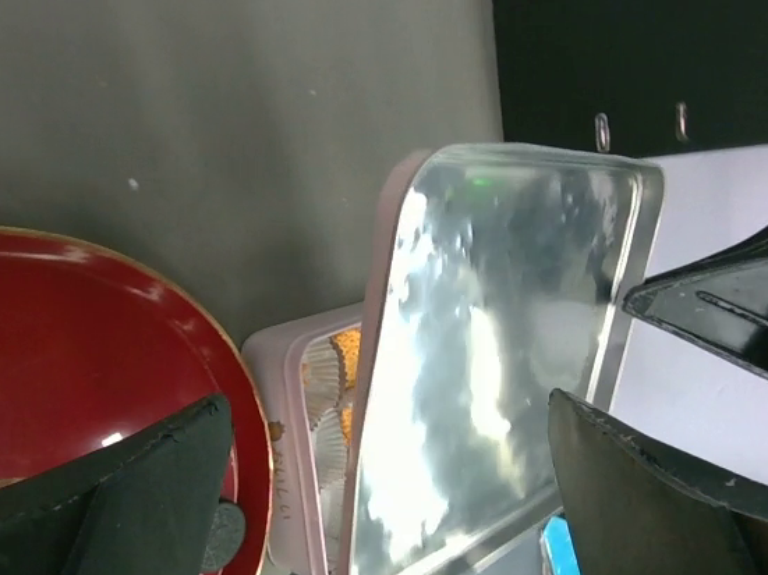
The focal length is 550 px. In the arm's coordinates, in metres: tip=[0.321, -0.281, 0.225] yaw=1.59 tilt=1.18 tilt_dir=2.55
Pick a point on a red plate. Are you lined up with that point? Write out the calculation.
Red plate: at (64, 348)
Spot straight below the gripper: (61, 372)
Error right in the picture ≈ 0.001 m
Error up in the picture ≈ 0.012 m
Picture right, in the arm's axes = (cos(yaw), sin(yaw)) = (cos(1.59), sin(1.59)) = (-0.019, 1.000)
Picture up, in the arm's axes = (-sin(yaw), cos(yaw)) = (-1.000, -0.019)
Move = error right × picture right + error up × picture up = 0.001 × (-0.019, 1.000) + 0.012 × (-1.000, -0.019) = (-0.012, 0.001) m
New position = tip + move = (0.321, -0.281) + (-0.012, 0.001) = (0.309, -0.280) m
Length of the move = √((-0.012)² + 0.001²) = 0.012 m
Lined up (within 0.02 m)? 0.012 < 0.02, so yes
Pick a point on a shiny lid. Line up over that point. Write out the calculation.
Shiny lid: at (508, 244)
Spot straight below the gripper: (61, 372)
Error right in the picture ≈ 0.073 m
Error up in the picture ≈ 0.053 m
Picture right, in the arm's axes = (cos(yaw), sin(yaw)) = (cos(1.59), sin(1.59)) = (-0.019, 1.000)
Picture up, in the arm's axes = (-sin(yaw), cos(yaw)) = (-1.000, -0.019)
Move = error right × picture right + error up × picture up = 0.073 × (-0.019, 1.000) + 0.053 × (-1.000, -0.019) = (-0.054, 0.072) m
New position = tip + move = (0.321, -0.281) + (-0.054, 0.072) = (0.267, -0.209) m
Length of the move = √((-0.054)² + 0.072²) = 0.090 m
Lined up before moving (within 0.02 m)? 0.090 ≥ 0.02, so no
